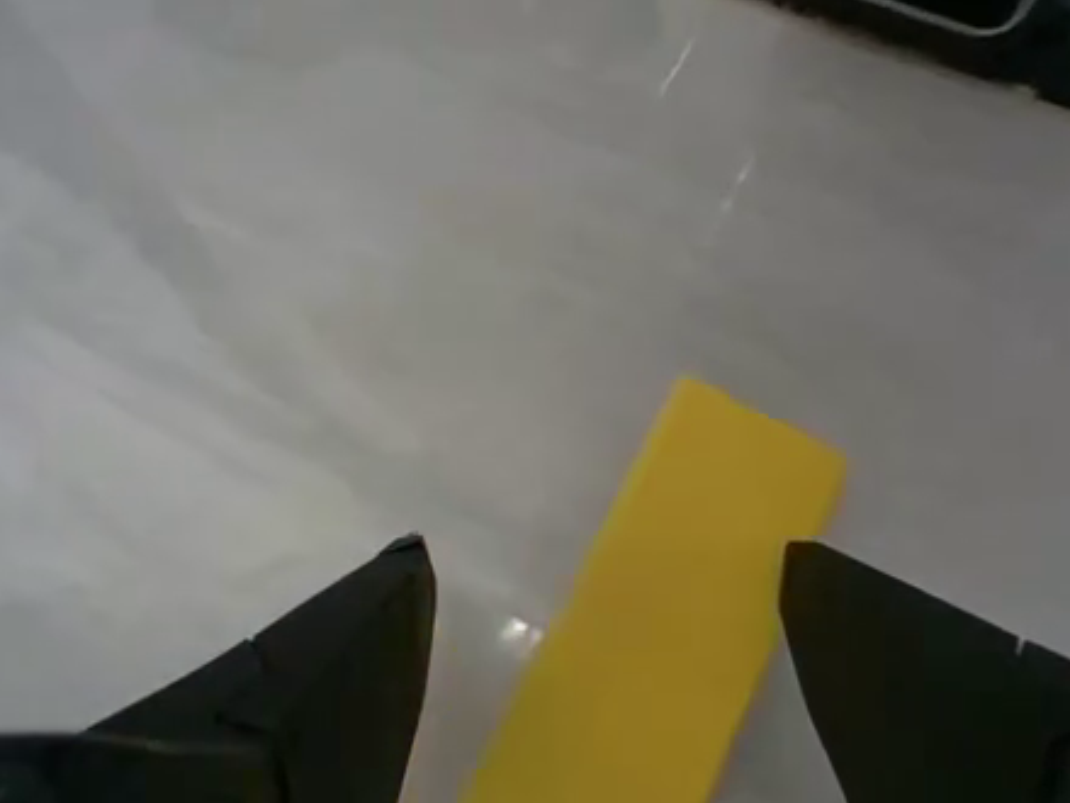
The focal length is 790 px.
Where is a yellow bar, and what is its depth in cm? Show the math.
Pixel: (592, 784)
Edges: (558, 619), (743, 712)
Size in pixels = √((743 - 558)² + (712 - 619)²) = 207 px
Real size ≈ 3.2 cm
Depth = focal length · real size / size in pixels = 790 · 3.2 / 207 = 12.2 cm
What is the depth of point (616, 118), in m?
0.184
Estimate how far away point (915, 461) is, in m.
0.152
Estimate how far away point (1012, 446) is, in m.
0.152
